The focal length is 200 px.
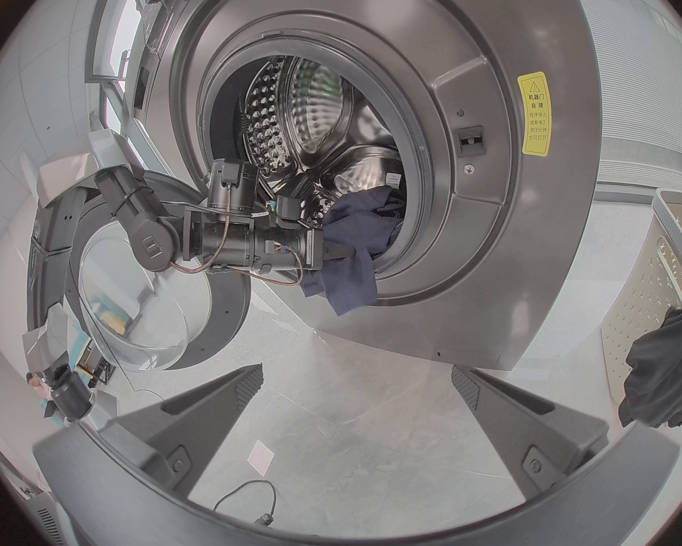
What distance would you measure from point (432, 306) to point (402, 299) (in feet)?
0.152

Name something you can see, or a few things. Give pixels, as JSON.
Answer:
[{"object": "small white square", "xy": [259, 458]}]

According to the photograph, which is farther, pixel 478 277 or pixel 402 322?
pixel 402 322

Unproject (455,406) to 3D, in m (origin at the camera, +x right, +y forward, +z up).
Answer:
(0.241, 0.350, -0.290)

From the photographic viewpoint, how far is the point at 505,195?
0.121 meters

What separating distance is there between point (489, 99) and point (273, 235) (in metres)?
0.223

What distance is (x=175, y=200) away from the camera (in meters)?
0.273

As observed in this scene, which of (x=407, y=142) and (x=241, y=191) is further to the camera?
(x=241, y=191)

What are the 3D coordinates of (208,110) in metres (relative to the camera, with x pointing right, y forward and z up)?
(-0.163, 0.175, 0.193)

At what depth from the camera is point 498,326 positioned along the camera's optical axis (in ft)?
0.782

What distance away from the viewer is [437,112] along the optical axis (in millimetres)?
107

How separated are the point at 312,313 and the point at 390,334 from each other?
0.216 metres

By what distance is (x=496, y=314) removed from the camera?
223 millimetres

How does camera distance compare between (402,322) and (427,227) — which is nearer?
(427,227)

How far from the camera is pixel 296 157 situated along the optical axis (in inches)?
21.17

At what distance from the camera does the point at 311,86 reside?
1.175 ft

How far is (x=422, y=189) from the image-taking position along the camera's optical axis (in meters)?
0.156

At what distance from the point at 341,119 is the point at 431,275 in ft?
1.284
